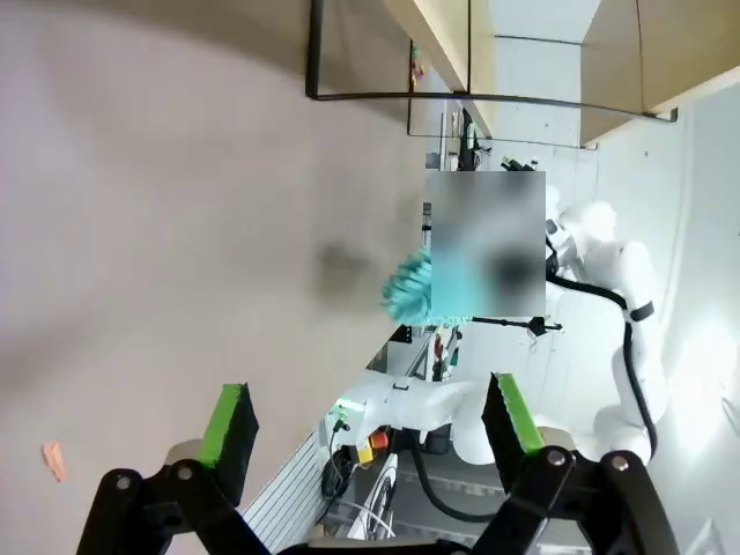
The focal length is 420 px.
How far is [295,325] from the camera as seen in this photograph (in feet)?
1.434

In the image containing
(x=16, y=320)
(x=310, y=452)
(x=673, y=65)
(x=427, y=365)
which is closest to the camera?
(x=16, y=320)

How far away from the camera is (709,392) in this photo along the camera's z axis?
97.95 inches

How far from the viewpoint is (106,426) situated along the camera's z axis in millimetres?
210

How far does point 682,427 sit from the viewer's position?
262.4 cm

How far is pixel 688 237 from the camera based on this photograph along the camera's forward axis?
2.689m

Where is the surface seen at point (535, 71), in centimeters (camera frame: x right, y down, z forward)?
(132.1, -168.9, 286.0)

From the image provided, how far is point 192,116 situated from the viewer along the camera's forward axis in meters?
0.251

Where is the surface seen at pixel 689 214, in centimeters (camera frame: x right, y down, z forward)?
(259.7, -56.1, 267.1)

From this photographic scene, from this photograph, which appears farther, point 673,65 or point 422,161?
point 422,161

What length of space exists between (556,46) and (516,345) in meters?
2.466

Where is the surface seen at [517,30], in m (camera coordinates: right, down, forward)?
(1.176, -2.013, 2.774)

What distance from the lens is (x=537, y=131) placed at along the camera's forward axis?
3089mm

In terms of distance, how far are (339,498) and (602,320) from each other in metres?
2.848

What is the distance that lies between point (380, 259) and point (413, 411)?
0.346 metres

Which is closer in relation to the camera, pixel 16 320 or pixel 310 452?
pixel 16 320

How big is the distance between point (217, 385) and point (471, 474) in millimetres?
2875

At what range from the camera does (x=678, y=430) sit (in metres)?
2.646

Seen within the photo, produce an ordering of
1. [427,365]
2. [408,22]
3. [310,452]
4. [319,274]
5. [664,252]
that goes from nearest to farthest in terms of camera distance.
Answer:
[408,22]
[319,274]
[310,452]
[427,365]
[664,252]

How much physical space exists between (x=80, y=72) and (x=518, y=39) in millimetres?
3465

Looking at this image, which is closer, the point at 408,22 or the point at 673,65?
the point at 408,22

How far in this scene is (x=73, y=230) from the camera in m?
0.180

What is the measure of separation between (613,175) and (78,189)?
11.949 feet
